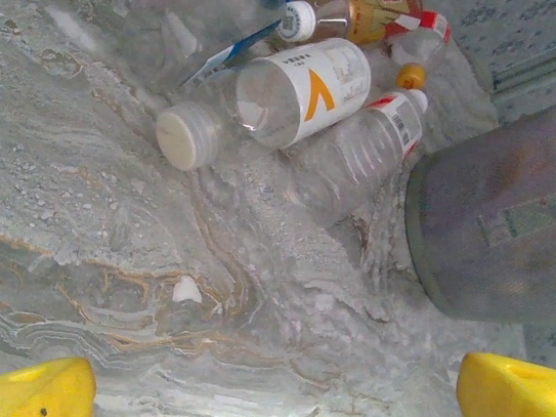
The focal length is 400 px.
**Question:** If the camera were level and pointing due north, would the pale-purple bin at [509, 226] be toward the west or east?
**Answer:** East.

**Question:** Which half of the photo would you search to find the part of the pale-purple bin at [509, 226], right or left?
**Answer:** Right.

